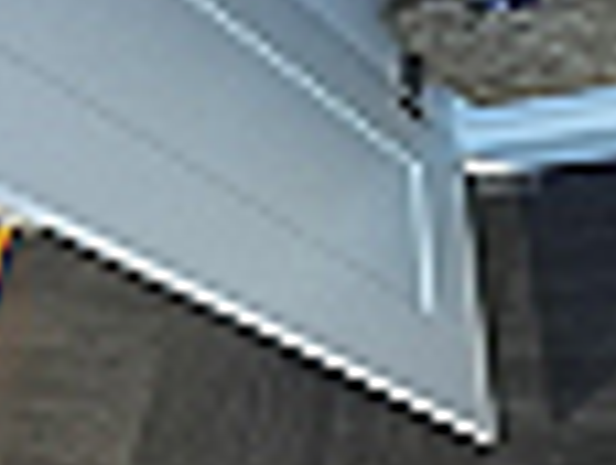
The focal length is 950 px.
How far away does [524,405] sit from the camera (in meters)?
1.062

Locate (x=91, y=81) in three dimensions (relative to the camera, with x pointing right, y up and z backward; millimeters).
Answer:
(-170, 120, -755)

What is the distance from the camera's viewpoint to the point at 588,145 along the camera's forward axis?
3.594 feet

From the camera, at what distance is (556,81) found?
41.32 inches

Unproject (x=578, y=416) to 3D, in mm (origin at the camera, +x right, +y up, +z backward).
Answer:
(295, -200, -1012)

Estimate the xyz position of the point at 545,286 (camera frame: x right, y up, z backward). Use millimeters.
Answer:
(282, -64, -1105)

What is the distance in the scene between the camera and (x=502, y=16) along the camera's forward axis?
97.0 centimetres

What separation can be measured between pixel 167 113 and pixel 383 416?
0.540 m

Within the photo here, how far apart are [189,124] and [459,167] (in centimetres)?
44.5

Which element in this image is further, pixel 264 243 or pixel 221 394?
pixel 221 394

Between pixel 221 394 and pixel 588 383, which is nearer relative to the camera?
pixel 588 383

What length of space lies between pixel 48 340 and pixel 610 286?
1.043 meters

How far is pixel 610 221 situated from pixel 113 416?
0.837 meters

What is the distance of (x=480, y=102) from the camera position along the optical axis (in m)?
1.146

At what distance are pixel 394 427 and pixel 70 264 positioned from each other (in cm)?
82.9

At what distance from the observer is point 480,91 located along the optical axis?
3.686 feet

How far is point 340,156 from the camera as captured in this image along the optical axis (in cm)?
98.3

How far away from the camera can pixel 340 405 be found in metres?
1.227

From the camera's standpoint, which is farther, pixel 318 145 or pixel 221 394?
pixel 221 394

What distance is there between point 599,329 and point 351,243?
0.312m

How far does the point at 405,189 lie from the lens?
105.7cm
